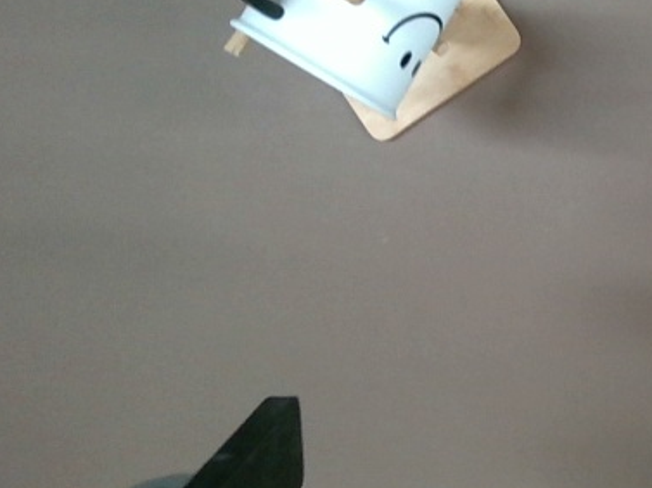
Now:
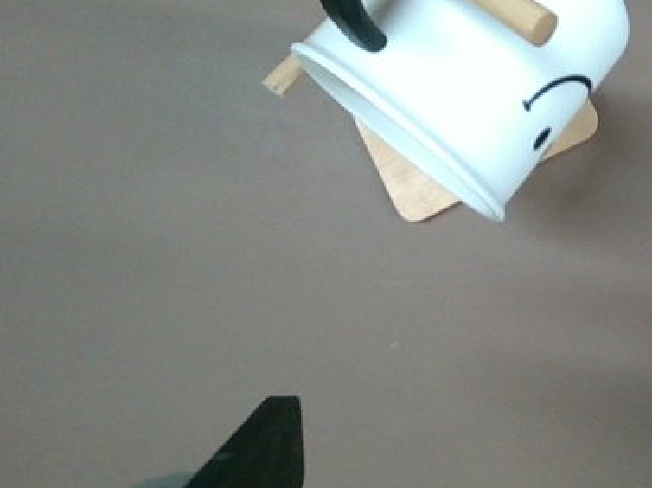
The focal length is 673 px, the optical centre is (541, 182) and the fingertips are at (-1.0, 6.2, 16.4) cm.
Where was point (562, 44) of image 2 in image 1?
out of view
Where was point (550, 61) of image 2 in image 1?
[397, 6]
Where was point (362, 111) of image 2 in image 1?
[294, 59]
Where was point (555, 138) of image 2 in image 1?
[420, 57]
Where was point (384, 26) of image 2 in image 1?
[282, 1]
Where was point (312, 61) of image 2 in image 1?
[243, 31]
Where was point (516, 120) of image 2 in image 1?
[380, 50]
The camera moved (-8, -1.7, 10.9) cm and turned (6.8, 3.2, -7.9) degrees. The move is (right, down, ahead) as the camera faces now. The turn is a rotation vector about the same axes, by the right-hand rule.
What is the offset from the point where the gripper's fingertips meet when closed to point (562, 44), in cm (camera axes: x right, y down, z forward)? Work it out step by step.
In image 1: out of view, so can't triangulate
Depth ≈ 21.6 cm
Right of the camera = (x − centre x) × depth ÷ focal length = (562 − 541) × 21.6 ÷ 673 = 0.7 cm
Down from the camera = (y − centre y) × depth ÷ focal length = (44 − 182) × 21.6 ÷ 673 = -4.4 cm
Offset = (right, down, depth) − fingertips = (0.7, -4.4, 21.6) − (-1.0, 6.2, 16.4) = (1.7, -10.6, 5.2) cm
Would the fingertips close on that exact spot? no
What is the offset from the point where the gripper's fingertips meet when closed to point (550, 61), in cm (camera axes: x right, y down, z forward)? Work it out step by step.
In image 1: (397, 6)
Lens distortion: small
Without the rotation = (397, 6) rotated by (-6.8, -3.2, 7.9) degrees = (381, 67)
Disparity in x = 381 − 550 = -169 px
Pixels from centre = 381 − 541 = -160 px
Depth = (focal length × move right − pixels from centre × move ahead) ÷ disparity = (673 × (-8) − (-160) × 10.9) ÷ (-169) = (-5384 − (-1744)) ÷ (-169) = -3640 ÷ (-169) = 21.5 cm
Right of the camera = (x − centre x) × depth ÷ focal length = (550 − 541) × 21.5 ÷ 673 = 0.3 cm
Down from the camera = (y − centre y) × depth ÷ focal length = (61 − 182) × 21.5 ÷ 673 = -3.9 cm
Offset = (right, down, depth) − fingertips = (0.3, -3.9, 21.5) − (-1.0, 6.2, 16.4) = (1.3, -10.1, 5.1) cm
Would the fingertips close on that exact spot? no
